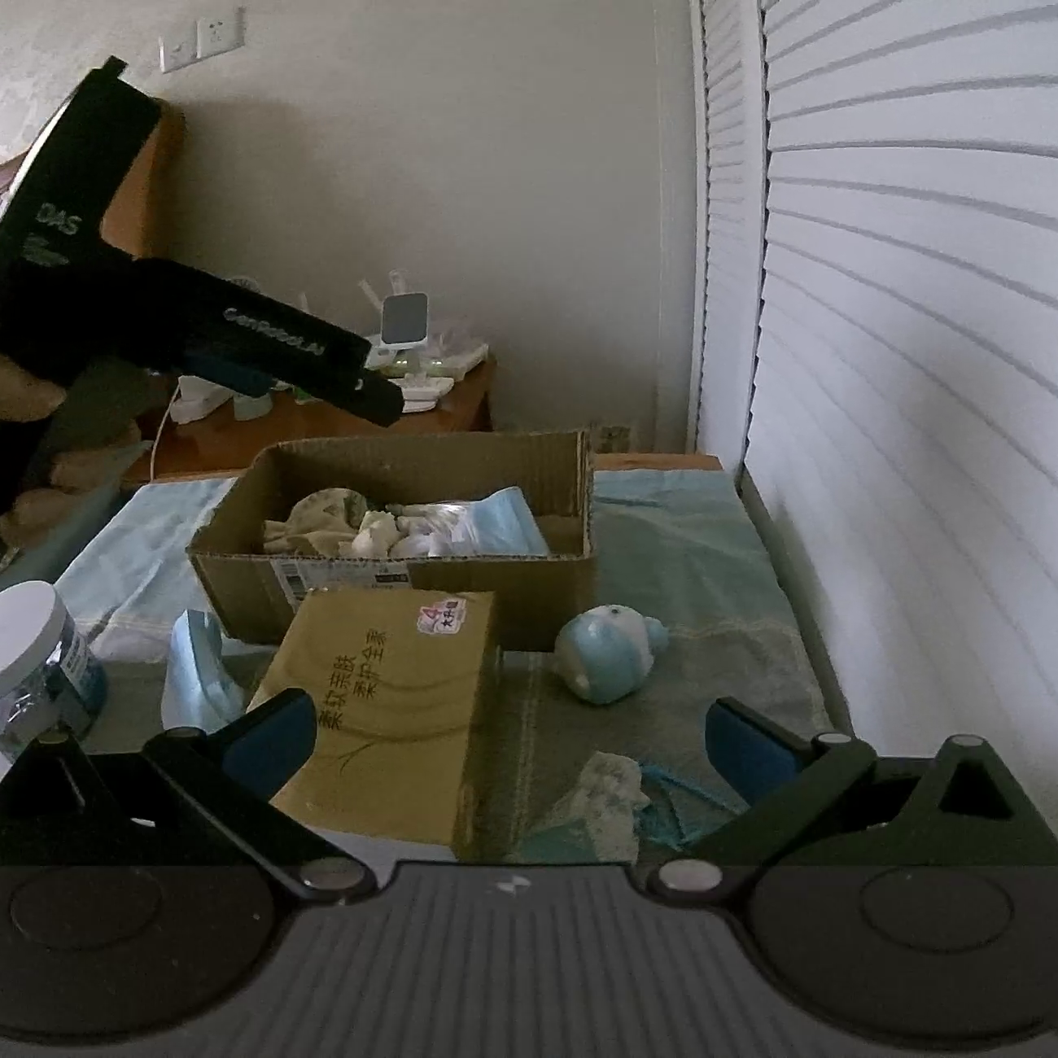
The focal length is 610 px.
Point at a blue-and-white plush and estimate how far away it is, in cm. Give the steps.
Pixel: (604, 655)
Edges: (576, 694), (633, 609)
Size in the image = √((633 − 576)² + (694 − 609)²) = 102 px
True size ≈ 4.8 cm
Depth = focal length × true size ÷ size in the image = 610 × 4.8 ÷ 102 = 28.7 cm
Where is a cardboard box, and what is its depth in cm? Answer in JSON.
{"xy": [255, 592], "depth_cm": 31.2}
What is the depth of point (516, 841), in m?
0.232
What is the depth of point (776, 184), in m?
0.355
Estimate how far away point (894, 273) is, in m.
0.217
